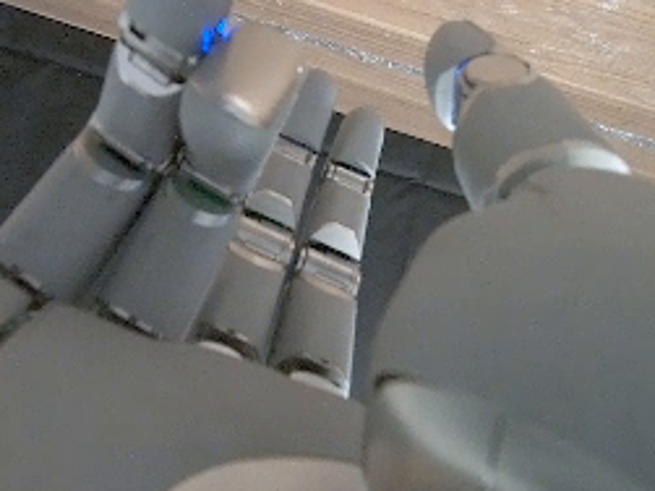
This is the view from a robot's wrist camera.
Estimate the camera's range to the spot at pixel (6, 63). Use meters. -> Somewhere near 0.728 m.
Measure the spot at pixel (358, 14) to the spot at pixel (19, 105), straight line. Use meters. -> They're about 0.536 m apart.
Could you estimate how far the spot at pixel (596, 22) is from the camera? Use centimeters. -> Somewhere near 32.9 cm.
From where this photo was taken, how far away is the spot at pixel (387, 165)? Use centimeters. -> The spot at pixel (387, 165) sits about 74.8 cm away.
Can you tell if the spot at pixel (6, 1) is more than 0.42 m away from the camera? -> yes
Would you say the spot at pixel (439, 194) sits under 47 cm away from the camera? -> no
